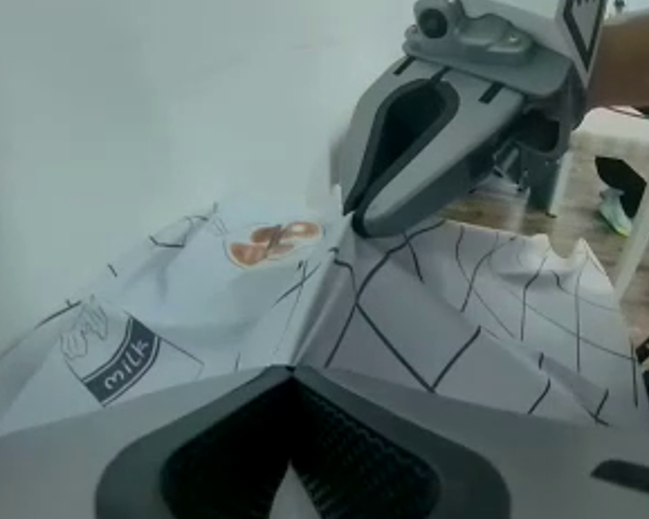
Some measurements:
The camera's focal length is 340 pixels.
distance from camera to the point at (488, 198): 81 inches
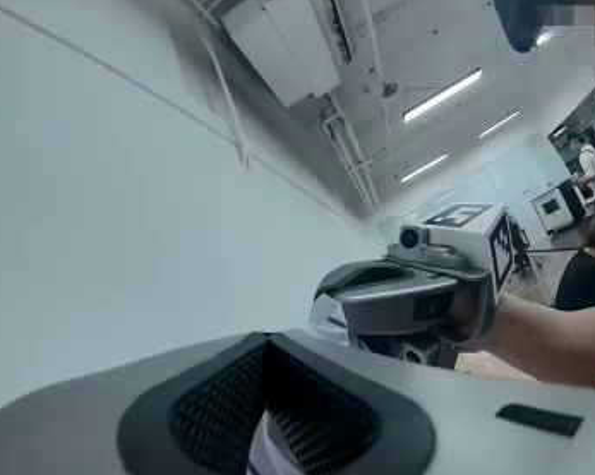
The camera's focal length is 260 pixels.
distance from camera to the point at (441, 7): 91 inches
